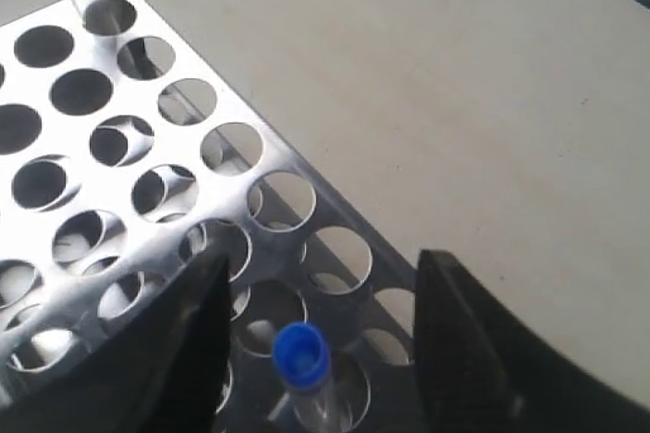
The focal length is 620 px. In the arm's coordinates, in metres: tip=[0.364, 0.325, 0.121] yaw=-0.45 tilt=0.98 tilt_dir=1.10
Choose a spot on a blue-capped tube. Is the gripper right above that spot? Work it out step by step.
Blue-capped tube: pixel (300, 354)
Where the gripper would land: (319, 327)
Gap right in the picture ≈ -0.005 m
Gap up in the picture ≈ -0.004 m
Picture right, in the arm's axes = (cos(yaw), sin(yaw)) = (cos(-0.45), sin(-0.45)) = (0.900, -0.435)
Picture up, in the arm's axes = (-sin(yaw), cos(yaw)) = (0.435, 0.900)
Move = gap right × picture right + gap up × picture up = -0.005 × (0.900, -0.435) + (-0.004) × (0.435, 0.900) = (-0.006, -0.001) m
Goal = tip + move = (0.364, 0.325) + (-0.006, -0.001) = (0.358, 0.324) m
Distance to move = √((-0.006)² + (-0.001)²) = 0.006 m
Lined up (within 0.02 m)? 0.006 < 0.02, so yes
